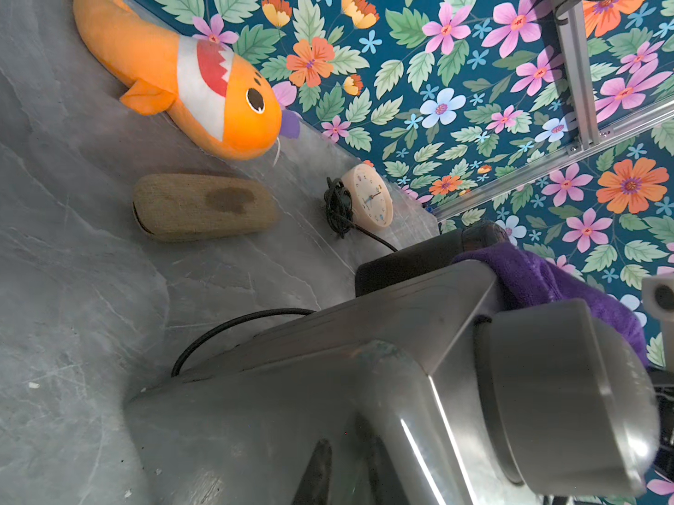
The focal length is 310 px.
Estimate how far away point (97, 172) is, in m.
0.288
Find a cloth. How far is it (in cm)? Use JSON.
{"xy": [516, 263], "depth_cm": 19.0}
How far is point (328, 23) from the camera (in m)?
0.440
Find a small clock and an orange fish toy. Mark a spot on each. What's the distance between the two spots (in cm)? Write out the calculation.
Small clock: pixel (362, 181), depth ≈ 59.8 cm
Orange fish toy: pixel (187, 77), depth ≈ 30.0 cm
Gap across the image ≈ 17.6 cm
Depth gap = 59.8 - 30.0 = 29.8 cm
Straight-line distance = sqrt(gap across the image^2 + depth gap^2) = sqrt(17.6^2 + 29.8^2) = 34.6 cm
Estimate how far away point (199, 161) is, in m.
0.374
